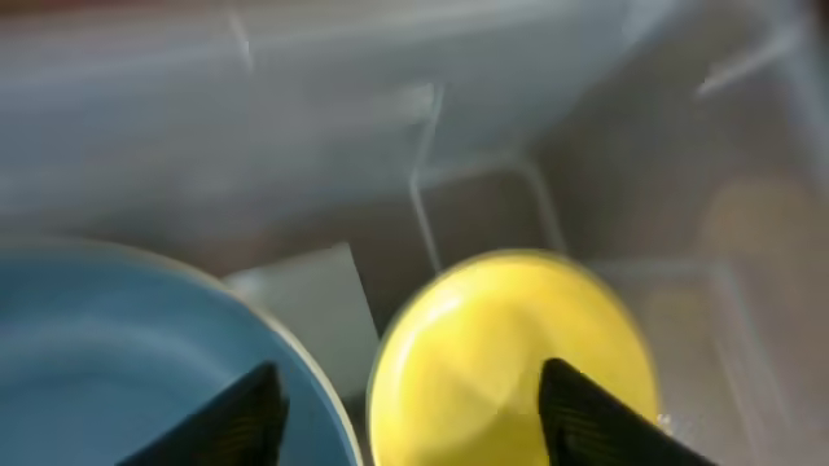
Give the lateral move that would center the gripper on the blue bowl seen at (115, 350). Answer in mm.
It's 116 mm to the left.
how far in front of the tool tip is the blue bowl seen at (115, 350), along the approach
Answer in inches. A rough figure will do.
Around 2 in forward.
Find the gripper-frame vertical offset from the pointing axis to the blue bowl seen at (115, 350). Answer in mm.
It's 40 mm down in the gripper's frame.
